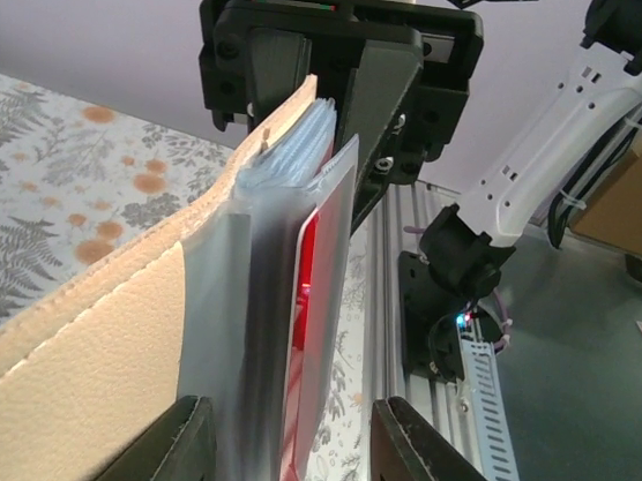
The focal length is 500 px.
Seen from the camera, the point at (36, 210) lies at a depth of 55.0 centimeters.
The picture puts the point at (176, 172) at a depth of 68.5 centimeters.
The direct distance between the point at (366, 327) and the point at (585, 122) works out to 30.4 centimeters.
